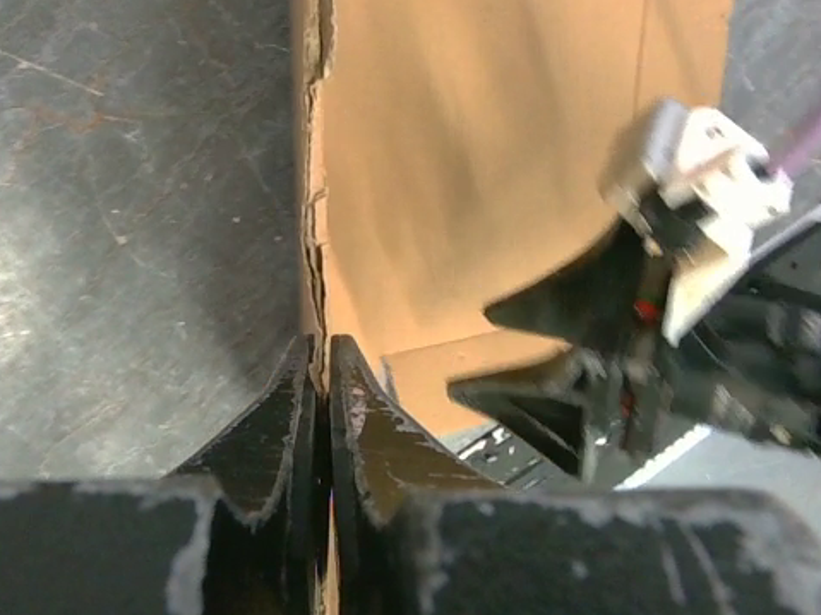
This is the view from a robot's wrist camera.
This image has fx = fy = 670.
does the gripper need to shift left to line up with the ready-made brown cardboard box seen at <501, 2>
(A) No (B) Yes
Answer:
(A) No
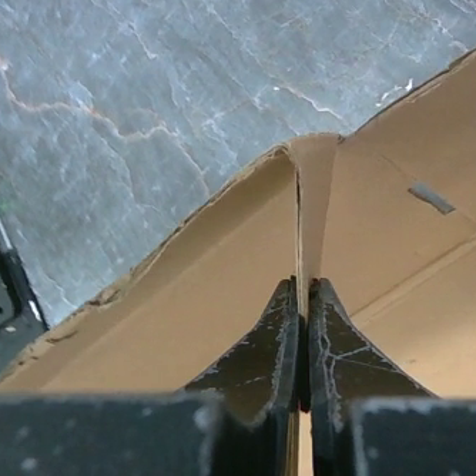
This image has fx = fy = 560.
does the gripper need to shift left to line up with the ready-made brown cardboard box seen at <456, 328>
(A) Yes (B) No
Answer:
(B) No
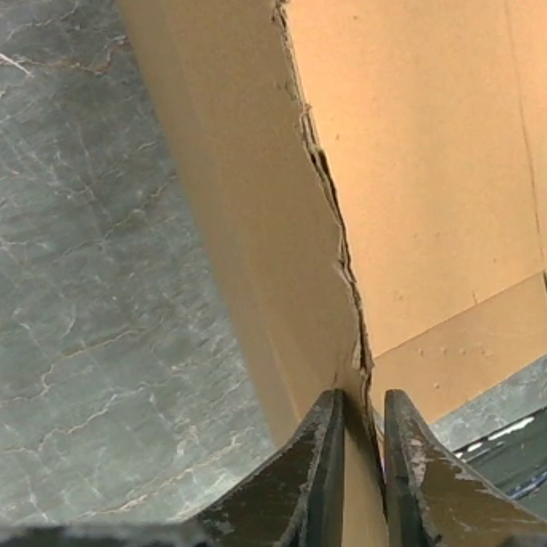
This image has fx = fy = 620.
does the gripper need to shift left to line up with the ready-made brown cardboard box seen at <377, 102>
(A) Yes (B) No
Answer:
(B) No
